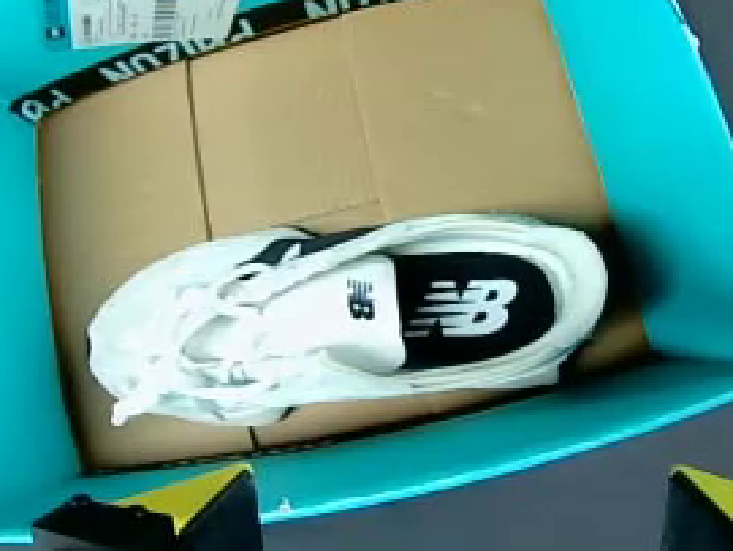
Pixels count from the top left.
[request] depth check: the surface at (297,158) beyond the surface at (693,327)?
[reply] yes
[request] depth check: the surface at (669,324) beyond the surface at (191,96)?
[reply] no
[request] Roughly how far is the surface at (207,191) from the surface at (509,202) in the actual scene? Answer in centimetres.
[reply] ~20 cm
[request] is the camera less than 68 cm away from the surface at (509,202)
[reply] yes
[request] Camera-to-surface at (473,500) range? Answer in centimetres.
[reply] ~33 cm
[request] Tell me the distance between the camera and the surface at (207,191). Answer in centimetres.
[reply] ~37 cm
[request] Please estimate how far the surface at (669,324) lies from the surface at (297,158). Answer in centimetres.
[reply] ~25 cm
